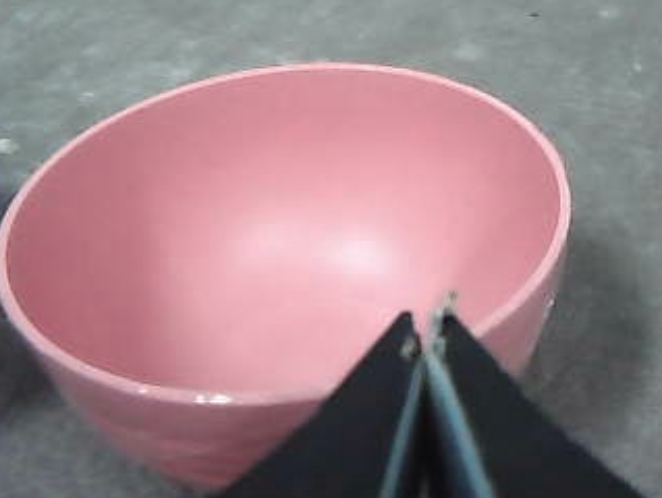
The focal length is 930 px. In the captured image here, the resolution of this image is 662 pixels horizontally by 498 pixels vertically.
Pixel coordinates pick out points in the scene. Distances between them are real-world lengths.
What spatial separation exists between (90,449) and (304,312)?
0.076m

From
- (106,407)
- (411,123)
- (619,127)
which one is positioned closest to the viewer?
(106,407)

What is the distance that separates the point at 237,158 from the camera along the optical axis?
0.320 m

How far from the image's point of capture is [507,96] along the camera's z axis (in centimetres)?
43.1

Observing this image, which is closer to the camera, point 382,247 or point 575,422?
point 575,422

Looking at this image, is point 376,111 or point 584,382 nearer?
point 584,382

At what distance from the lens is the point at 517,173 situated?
0.273m

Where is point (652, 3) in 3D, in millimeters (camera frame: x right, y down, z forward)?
(179, -137, 498)

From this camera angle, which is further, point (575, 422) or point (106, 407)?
point (575, 422)

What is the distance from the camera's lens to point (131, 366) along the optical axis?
0.281m

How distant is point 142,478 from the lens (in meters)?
0.282

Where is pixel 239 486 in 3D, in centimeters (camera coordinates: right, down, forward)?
(-0.8, 2.1, 8.8)

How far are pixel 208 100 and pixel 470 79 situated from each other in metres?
0.176

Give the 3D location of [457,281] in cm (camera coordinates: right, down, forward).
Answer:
(4.1, 1.0, 30.0)

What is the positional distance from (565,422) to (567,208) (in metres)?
0.075

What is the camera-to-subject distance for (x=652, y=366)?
11.47 inches

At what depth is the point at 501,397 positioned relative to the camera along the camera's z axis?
10.3 centimetres

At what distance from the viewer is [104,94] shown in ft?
1.517

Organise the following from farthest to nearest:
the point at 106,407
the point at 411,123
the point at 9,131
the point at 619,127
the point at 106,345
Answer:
the point at 9,131
the point at 619,127
the point at 411,123
the point at 106,345
the point at 106,407

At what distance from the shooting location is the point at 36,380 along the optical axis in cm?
31.6

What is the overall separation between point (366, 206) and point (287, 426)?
13.2cm

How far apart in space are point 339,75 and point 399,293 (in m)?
0.076

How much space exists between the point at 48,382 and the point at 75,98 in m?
0.190
